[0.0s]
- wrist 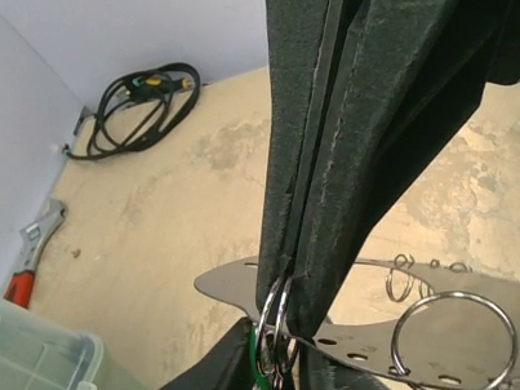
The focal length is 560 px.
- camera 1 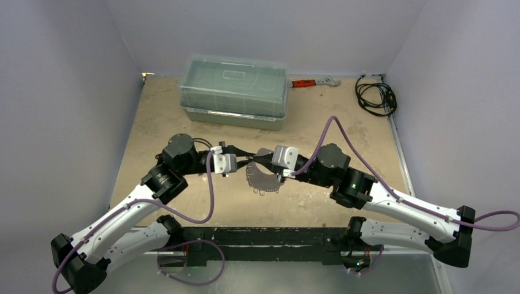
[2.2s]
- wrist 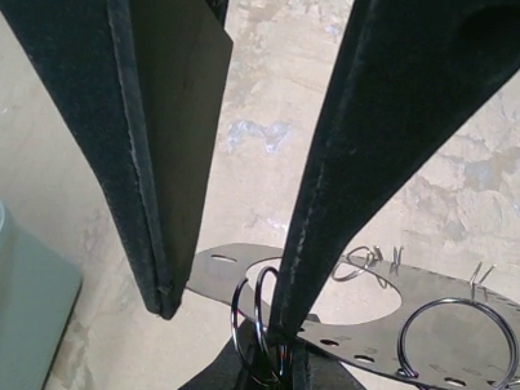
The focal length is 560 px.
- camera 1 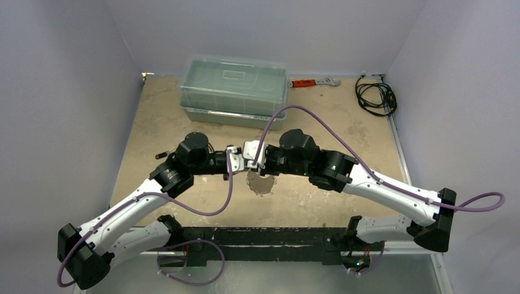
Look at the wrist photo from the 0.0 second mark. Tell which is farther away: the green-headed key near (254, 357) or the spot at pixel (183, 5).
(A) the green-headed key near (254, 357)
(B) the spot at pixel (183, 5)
(B) the spot at pixel (183, 5)
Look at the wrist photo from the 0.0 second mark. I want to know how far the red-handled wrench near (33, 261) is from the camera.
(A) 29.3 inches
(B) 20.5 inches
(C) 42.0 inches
(A) 29.3 inches
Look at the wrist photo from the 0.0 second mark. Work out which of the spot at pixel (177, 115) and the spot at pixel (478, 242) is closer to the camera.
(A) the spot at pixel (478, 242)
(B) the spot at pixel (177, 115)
(A) the spot at pixel (478, 242)
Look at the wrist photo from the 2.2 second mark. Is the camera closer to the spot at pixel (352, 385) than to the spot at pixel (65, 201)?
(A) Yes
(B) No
(A) Yes
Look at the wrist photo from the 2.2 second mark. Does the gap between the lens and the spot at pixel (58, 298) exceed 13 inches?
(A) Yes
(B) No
(A) Yes
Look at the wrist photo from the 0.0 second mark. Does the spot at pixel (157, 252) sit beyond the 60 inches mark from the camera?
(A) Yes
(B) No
(B) No
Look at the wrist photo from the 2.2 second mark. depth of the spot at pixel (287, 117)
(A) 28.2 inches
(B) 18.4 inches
(B) 18.4 inches
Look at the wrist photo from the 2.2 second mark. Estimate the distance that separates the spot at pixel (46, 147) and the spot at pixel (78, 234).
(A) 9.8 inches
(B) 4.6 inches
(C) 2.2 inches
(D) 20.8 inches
(B) 4.6 inches
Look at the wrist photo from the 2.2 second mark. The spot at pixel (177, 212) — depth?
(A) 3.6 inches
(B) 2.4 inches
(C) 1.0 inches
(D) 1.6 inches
(A) 3.6 inches
